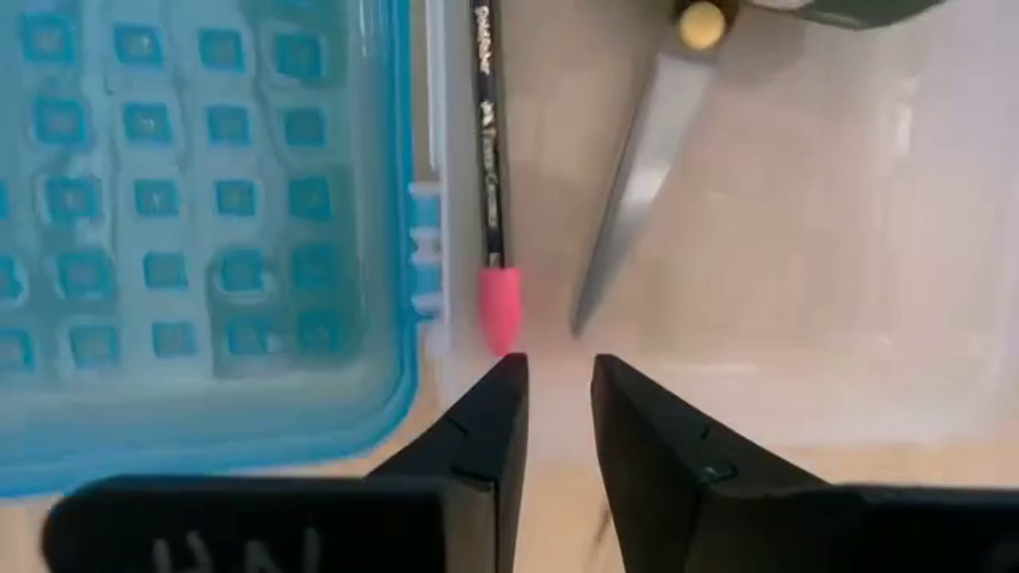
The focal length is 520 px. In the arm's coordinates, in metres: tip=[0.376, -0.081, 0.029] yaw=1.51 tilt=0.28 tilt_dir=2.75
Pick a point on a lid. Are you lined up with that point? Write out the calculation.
Lid: pixel (207, 312)
Spot straight below the gripper: (541, 352)
Offset right in the picture ≈ -0.083 m
Offset up in the picture ≈ 0.013 m
Picture right, in the arm's axes = (cos(yaw), sin(yaw)) = (cos(1.51), sin(1.51)) = (0.061, 0.998)
Picture up, in the arm's axes = (-sin(yaw), cos(yaw)) = (-0.998, 0.061)
Move = offset right · picture right + offset up · picture up = -0.083 · (0.061, 0.998) + 0.013 · (-0.998, 0.061) = (-0.018, -0.082) m
Goal = tip + move = (0.376, -0.081) + (-0.018, -0.082) = (0.358, -0.163) m
Distance to move = √((-0.018)² + (-0.082)²) = 0.084 m
Lined up (within 0.02 m)? 0.084 ≥ 0.02, so no
